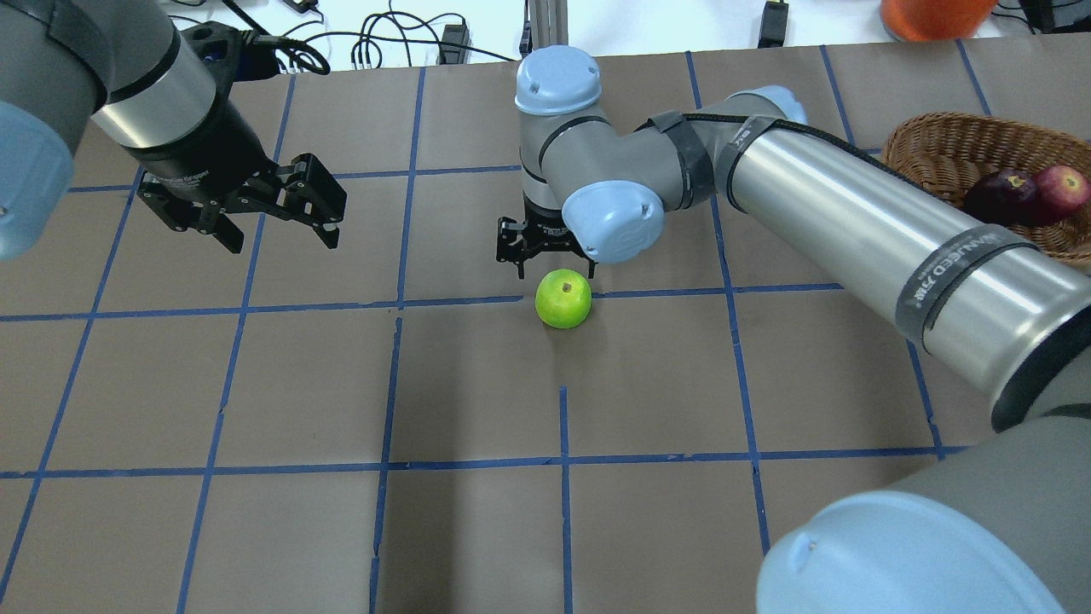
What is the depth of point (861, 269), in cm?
36.7
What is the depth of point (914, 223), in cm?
34.6
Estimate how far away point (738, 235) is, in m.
0.909
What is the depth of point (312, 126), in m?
1.044
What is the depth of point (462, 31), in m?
1.213
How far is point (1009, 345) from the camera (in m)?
0.289
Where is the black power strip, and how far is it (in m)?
(453, 33), 1.213 m
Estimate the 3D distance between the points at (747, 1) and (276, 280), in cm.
105.8
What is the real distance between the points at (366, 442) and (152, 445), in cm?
30.4
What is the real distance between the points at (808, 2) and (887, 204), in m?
1.063
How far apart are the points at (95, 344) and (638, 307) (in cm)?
81.9
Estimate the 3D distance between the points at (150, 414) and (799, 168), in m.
0.885
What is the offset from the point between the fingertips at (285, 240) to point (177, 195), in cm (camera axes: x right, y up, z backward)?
-6.1, 3.0, 6.1
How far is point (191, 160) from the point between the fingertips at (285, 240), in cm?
15.7
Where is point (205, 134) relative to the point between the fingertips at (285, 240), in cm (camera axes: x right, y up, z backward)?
1.4, 5.4, 15.2
